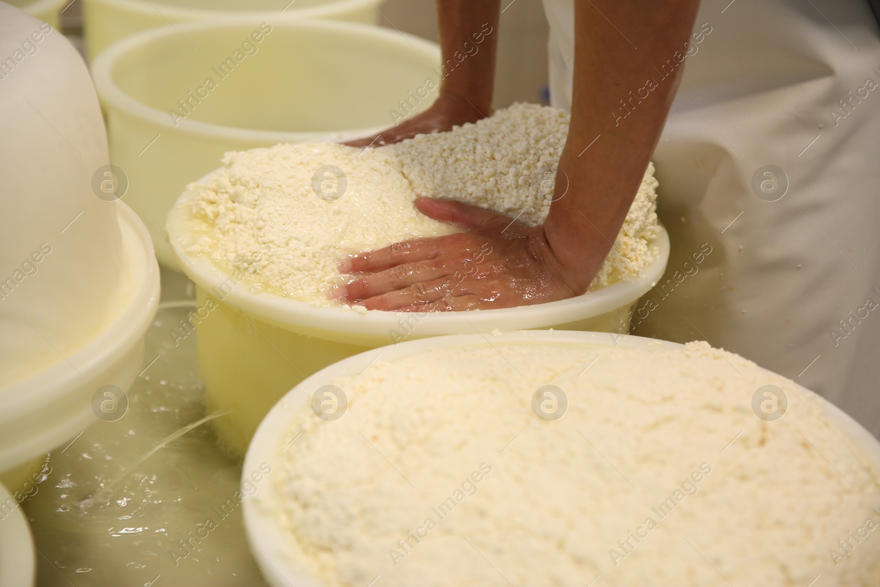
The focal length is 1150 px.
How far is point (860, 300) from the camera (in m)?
0.933
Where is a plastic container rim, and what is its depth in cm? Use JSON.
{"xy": [388, 321], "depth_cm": 80.4}
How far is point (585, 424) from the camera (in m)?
0.697
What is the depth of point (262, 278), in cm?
84.5
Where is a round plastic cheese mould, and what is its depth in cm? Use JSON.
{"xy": [328, 336], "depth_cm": 82.2}
